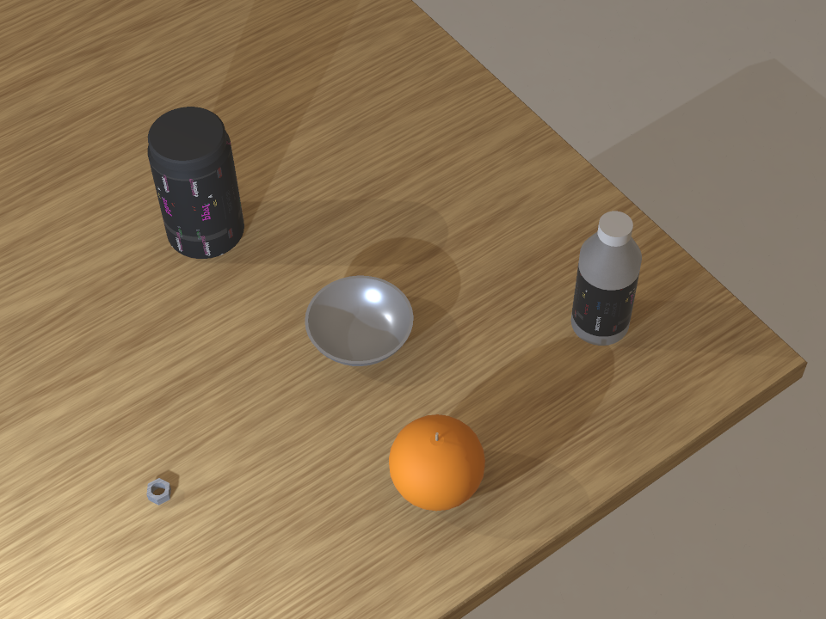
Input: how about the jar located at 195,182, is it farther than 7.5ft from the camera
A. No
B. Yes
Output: A. No
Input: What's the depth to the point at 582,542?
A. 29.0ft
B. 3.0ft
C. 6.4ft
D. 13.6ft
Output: C. 6.4ft
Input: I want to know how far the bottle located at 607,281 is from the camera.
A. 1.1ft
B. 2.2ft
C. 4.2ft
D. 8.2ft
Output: C. 4.2ft
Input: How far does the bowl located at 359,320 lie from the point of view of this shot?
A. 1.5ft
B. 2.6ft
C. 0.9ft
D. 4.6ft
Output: D. 4.6ft
